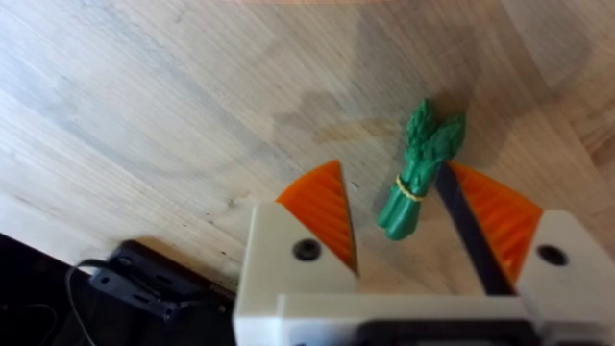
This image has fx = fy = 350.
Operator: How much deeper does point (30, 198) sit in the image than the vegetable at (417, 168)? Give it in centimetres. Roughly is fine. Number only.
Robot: 5
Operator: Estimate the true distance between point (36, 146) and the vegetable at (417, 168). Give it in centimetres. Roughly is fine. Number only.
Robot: 25
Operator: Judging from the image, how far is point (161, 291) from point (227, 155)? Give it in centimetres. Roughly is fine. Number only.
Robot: 16
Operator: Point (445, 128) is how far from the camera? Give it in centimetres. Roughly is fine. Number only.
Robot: 21
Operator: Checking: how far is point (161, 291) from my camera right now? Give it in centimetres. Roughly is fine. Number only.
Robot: 31
